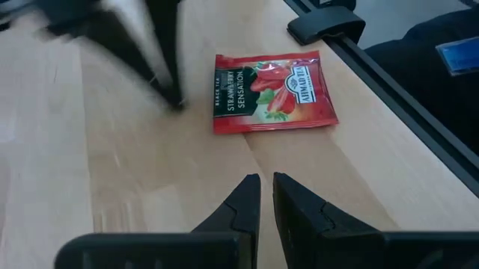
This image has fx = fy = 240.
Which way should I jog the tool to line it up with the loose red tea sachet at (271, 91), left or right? right
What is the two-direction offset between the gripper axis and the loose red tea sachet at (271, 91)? 1.0 centimetres right, 2.8 centimetres up
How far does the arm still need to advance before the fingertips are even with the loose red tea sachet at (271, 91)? 7.2 centimetres
